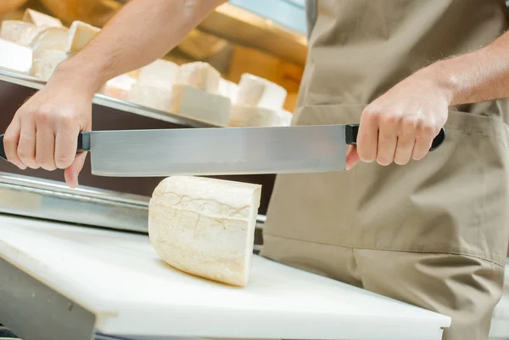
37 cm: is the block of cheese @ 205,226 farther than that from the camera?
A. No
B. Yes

B

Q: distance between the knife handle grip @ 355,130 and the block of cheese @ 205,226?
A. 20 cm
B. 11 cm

A

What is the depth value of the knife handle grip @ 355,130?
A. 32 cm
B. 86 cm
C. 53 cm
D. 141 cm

B

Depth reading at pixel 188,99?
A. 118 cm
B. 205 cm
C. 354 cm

A

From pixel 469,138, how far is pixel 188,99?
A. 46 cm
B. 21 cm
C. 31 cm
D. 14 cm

A

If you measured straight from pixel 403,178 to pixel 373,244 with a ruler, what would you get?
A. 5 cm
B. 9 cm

B

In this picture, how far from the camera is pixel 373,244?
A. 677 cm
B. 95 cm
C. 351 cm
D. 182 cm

B

